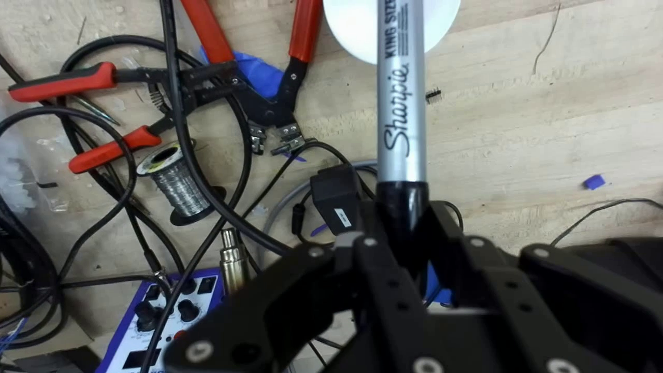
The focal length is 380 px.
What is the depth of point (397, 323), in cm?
8.3
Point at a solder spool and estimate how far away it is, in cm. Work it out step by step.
Pixel: (162, 166)
Opposite edges: (154, 152), (193, 222)
Apparent size = sqrt((193 - 154)^2 + (222 - 152)^2) = 80 px
Physical size ≈ 6.7 cm
Distance from the camera = focal length * physical size / apparent size = 380 * 6.7 / 80 = 31.8 cm
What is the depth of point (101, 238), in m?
0.397
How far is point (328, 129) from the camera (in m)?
0.332
